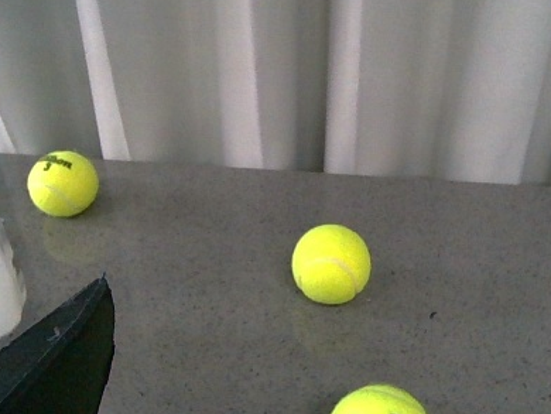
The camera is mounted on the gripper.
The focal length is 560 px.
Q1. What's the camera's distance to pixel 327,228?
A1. 0.486 metres.

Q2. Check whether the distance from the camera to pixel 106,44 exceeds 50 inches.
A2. no

